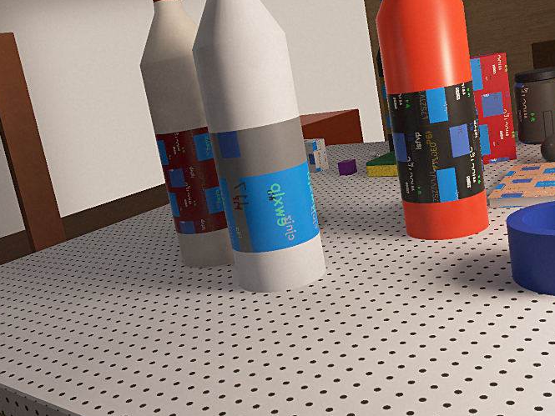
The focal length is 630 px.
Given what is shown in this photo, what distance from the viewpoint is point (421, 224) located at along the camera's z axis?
661 millimetres

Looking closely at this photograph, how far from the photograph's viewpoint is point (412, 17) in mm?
603

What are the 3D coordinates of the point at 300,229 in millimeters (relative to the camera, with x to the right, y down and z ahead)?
(22, 20, 586)

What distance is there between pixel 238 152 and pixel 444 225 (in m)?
0.233

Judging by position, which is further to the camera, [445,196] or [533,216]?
[445,196]

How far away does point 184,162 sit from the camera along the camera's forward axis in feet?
2.237

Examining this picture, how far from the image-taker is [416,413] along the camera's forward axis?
1.173 feet

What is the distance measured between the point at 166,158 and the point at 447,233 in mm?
312

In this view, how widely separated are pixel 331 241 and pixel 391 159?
0.344 m

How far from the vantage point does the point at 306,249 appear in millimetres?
591

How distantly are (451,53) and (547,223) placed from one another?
0.189 meters

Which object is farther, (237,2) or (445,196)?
(445,196)

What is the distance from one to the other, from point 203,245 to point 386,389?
355 mm

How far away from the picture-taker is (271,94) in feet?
1.822

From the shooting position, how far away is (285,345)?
0.474 metres

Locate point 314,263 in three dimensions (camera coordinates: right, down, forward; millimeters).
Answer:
(35, 52, 599)

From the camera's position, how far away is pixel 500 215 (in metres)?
0.699

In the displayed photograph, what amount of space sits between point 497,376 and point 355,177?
2.300 feet

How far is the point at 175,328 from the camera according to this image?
54.6 centimetres

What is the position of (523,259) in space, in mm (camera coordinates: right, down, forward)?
(191, 40, 489)
